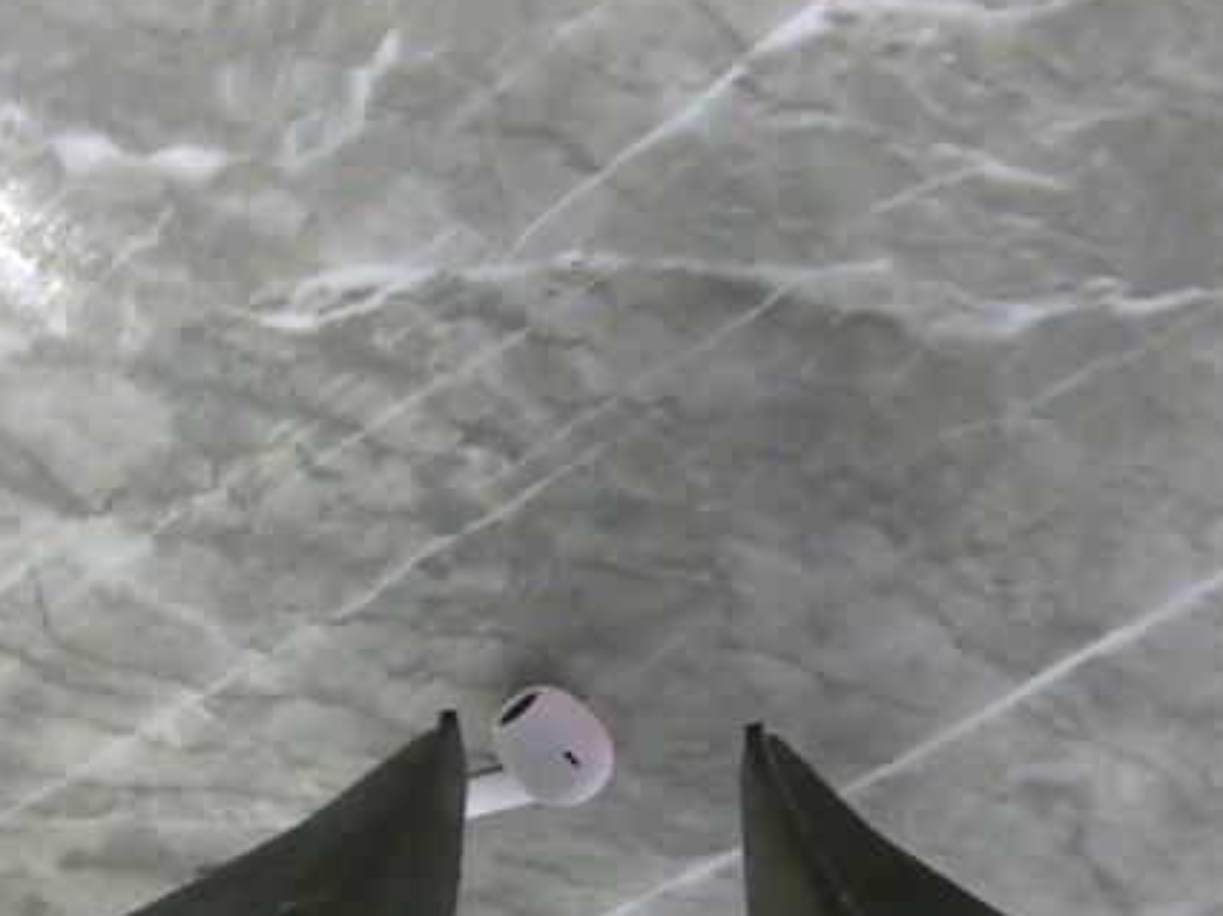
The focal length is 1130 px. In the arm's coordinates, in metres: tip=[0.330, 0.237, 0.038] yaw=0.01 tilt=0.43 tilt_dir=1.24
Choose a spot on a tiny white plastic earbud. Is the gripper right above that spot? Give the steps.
Tiny white plastic earbud: pixel (549, 742)
Where the gripper would land: (581, 668)
Error right in the image ≈ -0.006 m
Error up in the image ≈ -0.009 m
Image right, in the arm's axes = (cos(yaw), sin(yaw)) = (cos(0.01), sin(0.01)) = (1.000, 0.010)
Image up, in the arm's axes = (-sin(yaw), cos(yaw)) = (-0.010, 1.000)
Move = error right · image right + error up · image up = -0.006 · (1.000, 0.010) + (-0.009) · (-0.010, 1.000) = (-0.006, -0.009) m
Target = tip + move = (0.330, 0.237) + (-0.006, -0.009) = (0.324, 0.228) m
Length of the move = √((-0.006)² + (-0.009)²) = 0.011 m
Lined up (within 0.02 m)? 0.011 < 0.02, so yes
